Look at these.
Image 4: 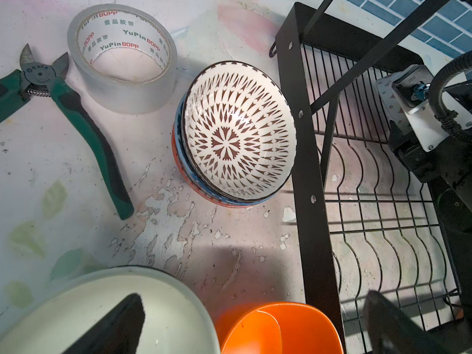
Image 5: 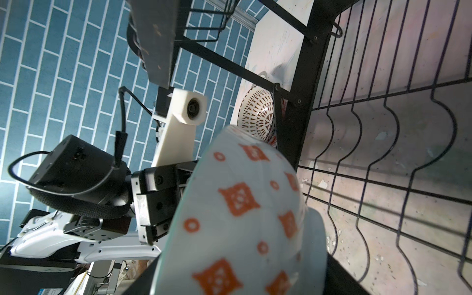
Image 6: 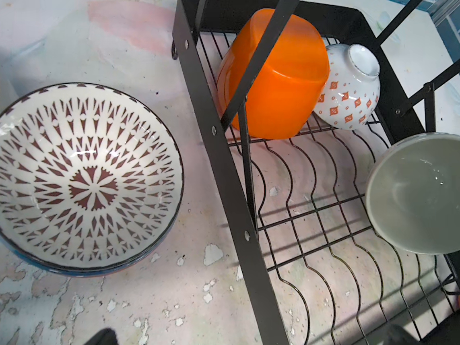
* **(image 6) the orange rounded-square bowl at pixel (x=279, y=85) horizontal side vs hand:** right
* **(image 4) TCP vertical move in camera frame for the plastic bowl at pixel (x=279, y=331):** down
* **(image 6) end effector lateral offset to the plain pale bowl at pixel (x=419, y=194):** 19.1 cm to the right
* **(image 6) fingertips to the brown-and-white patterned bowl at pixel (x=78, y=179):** 18.0 cm
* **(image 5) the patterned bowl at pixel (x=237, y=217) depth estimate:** 5.5 cm
